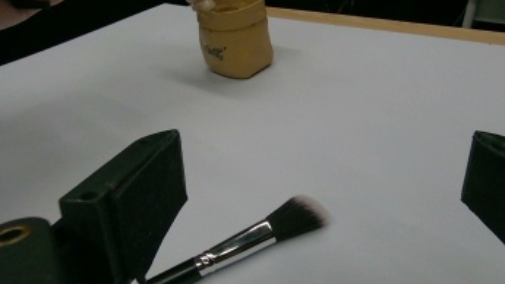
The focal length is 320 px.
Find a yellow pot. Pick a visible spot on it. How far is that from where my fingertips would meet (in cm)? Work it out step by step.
Where the fingertips would meet: pixel (320, 150), depth ≈ 11.2 cm
Yellow pot: pixel (234, 34), depth ≈ 32.6 cm
Ahead = object depth - fingertip depth = 32.6 - 11.2 = 21.4 cm
Right of the fingertips ≈ -7.1 cm
Down from the fingertips ≈ -10.6 cm
Straight-line distance = √(ahead² + right² + down²) = √(21.4² + (-7.1)² + (-10.6)²) = 24.9 cm
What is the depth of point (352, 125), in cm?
27.4
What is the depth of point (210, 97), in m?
0.336
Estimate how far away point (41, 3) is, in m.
0.246
